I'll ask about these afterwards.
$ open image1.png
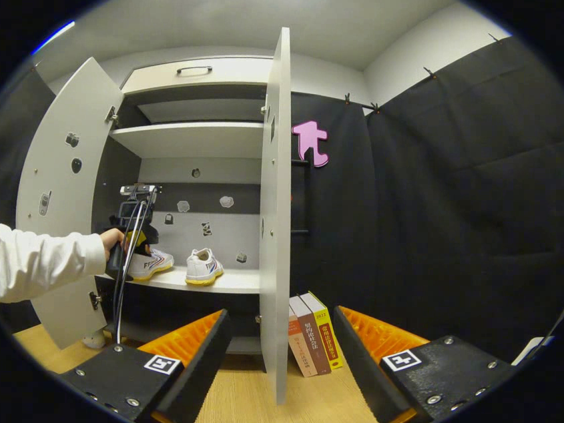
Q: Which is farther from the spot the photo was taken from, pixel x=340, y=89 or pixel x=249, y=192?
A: Pixel x=340, y=89
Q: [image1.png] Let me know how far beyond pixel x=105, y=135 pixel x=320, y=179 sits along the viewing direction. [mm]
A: About 574 millimetres
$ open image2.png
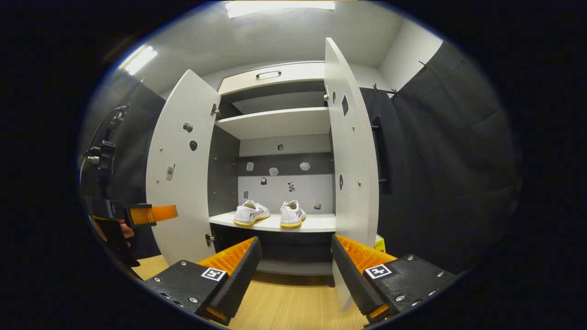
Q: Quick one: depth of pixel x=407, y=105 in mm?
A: About 755 millimetres
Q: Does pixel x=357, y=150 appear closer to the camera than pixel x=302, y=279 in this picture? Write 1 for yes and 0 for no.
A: 1
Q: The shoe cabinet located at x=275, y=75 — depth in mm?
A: About 517 millimetres
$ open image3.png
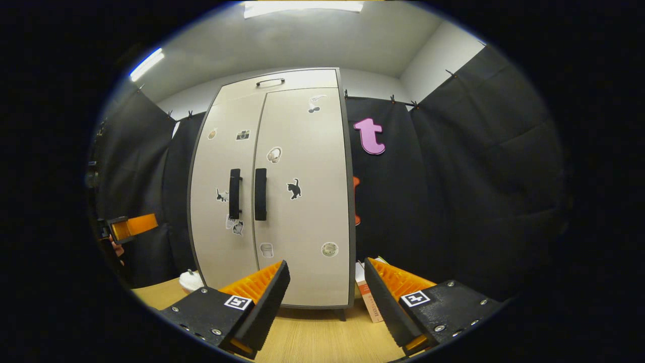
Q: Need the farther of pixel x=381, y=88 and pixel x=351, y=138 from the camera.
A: Pixel x=381, y=88
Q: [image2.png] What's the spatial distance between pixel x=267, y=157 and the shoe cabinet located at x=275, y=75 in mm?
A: About 492 millimetres
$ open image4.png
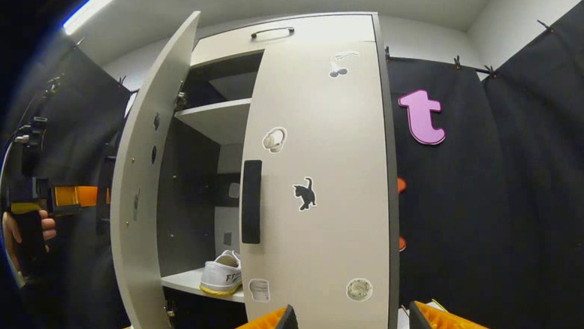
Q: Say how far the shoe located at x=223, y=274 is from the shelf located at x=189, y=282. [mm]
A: About 133 millimetres
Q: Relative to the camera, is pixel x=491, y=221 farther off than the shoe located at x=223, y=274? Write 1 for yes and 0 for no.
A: 1
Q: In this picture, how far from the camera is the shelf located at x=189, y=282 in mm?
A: About 479 millimetres
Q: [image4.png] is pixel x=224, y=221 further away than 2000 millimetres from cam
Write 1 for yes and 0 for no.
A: 0
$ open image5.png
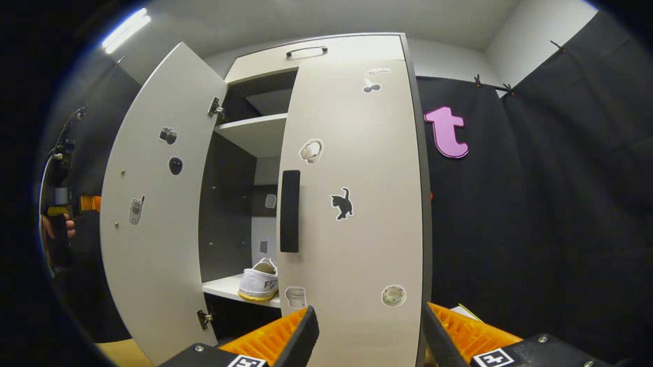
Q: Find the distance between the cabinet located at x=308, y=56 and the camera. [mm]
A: About 521 millimetres
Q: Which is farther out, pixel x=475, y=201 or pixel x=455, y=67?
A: Pixel x=455, y=67
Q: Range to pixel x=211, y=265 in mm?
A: About 516 millimetres
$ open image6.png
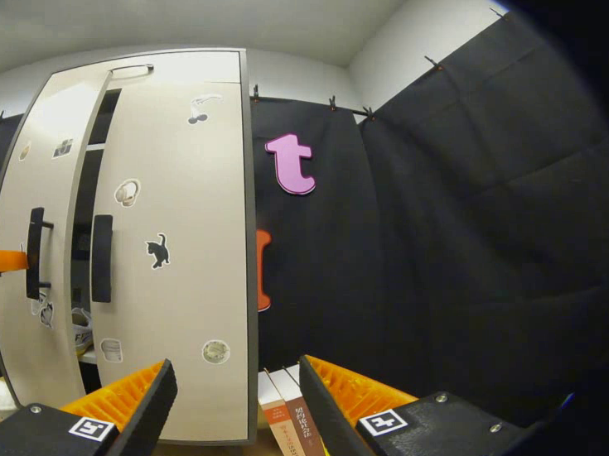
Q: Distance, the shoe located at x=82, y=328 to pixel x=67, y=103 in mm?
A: About 552 millimetres
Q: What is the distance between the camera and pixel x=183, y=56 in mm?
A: About 464 millimetres
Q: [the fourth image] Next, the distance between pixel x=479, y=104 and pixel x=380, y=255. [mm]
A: About 964 millimetres
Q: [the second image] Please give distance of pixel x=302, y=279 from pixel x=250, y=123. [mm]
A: About 813 millimetres
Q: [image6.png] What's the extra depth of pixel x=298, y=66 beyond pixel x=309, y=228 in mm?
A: About 827 millimetres
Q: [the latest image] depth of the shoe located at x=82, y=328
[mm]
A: About 331 millimetres
